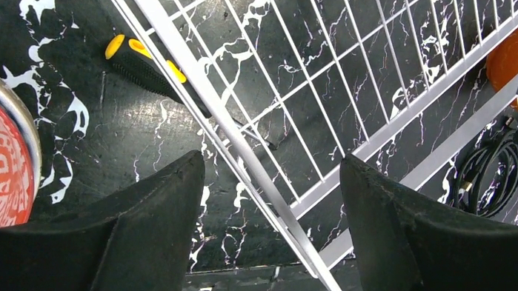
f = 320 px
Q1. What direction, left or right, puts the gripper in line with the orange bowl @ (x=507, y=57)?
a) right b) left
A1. a

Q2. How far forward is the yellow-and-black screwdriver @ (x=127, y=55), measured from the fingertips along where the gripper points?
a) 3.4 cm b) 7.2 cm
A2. b

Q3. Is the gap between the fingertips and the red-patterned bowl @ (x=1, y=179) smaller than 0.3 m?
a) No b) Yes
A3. b

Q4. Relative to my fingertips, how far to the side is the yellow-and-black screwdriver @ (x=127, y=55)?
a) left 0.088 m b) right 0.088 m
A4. a

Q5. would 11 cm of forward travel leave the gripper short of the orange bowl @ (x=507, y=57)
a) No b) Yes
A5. b

